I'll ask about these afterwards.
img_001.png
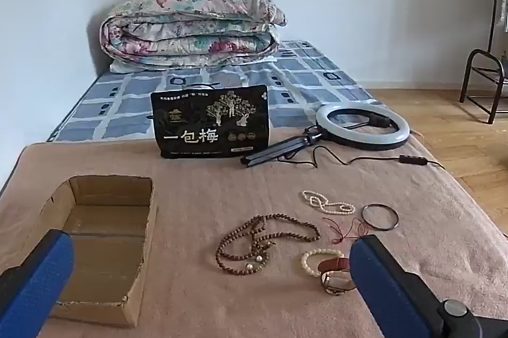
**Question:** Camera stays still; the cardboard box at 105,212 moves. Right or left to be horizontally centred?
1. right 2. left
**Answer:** 1

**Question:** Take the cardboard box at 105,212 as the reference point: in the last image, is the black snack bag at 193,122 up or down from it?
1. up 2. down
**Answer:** 1

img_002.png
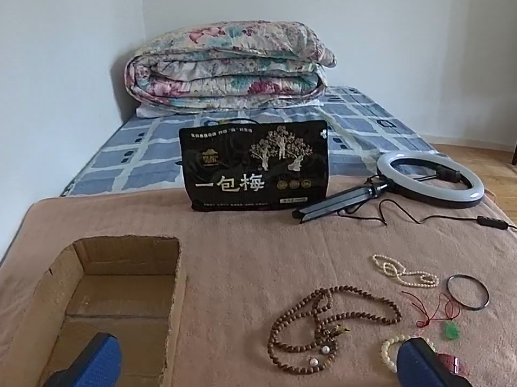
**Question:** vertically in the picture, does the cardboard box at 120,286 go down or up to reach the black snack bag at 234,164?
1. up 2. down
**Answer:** 1

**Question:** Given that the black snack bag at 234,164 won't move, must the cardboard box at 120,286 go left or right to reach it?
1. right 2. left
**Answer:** 1

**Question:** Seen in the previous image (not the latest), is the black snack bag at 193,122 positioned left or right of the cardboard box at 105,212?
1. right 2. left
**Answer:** 1

